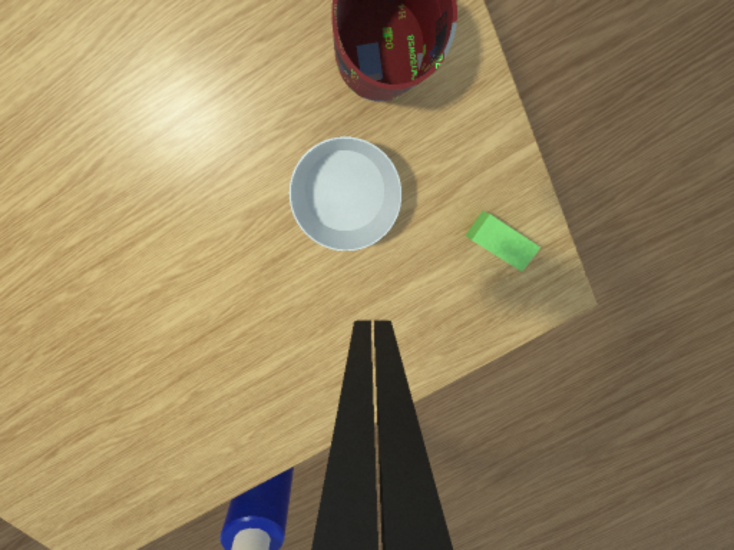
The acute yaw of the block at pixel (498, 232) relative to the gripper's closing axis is 32 deg.
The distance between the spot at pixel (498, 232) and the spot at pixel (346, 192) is 6.5 inches.
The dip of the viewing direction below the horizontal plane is 69 deg.
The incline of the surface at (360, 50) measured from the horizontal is 0 deg.
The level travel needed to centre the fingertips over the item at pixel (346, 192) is 0.4 inches.
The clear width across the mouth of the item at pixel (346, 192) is 3.9 inches.
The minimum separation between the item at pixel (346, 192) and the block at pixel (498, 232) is 3.6 inches.
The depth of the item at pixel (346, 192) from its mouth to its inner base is 1.5 inches.
